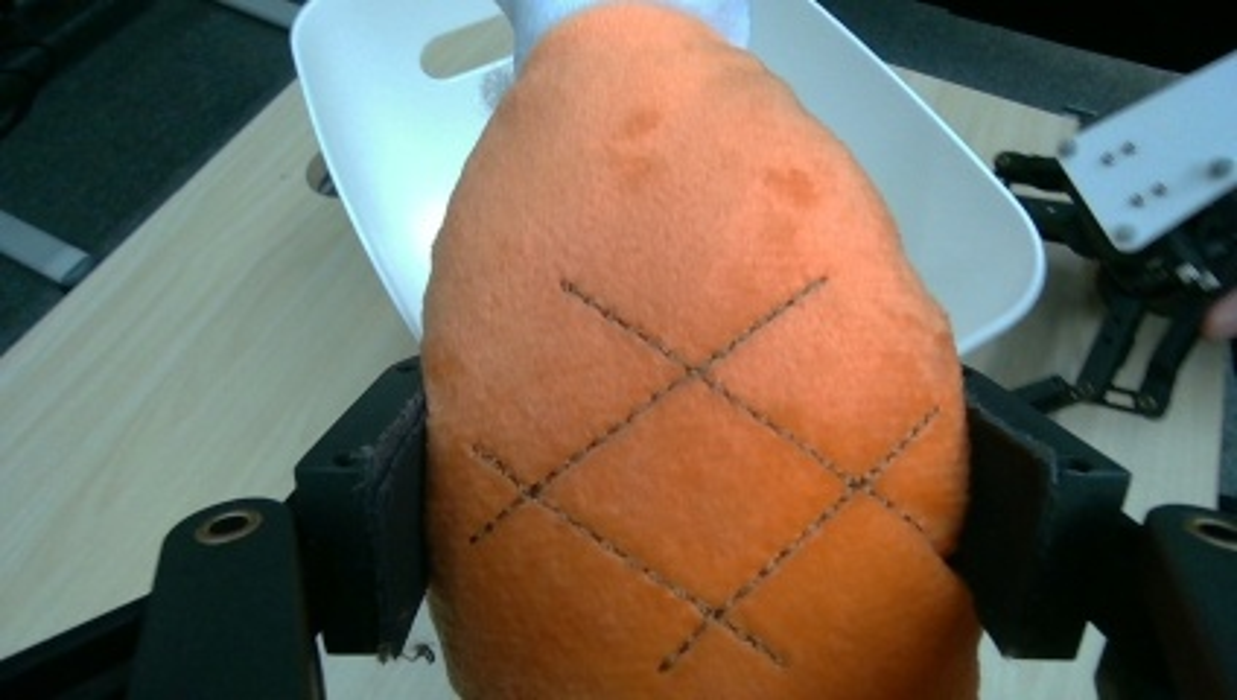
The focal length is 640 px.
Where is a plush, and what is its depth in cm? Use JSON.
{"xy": [698, 482], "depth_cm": 6.4}
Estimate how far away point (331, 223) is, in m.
0.385
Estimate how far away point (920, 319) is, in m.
0.070
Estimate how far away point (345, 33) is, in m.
0.268
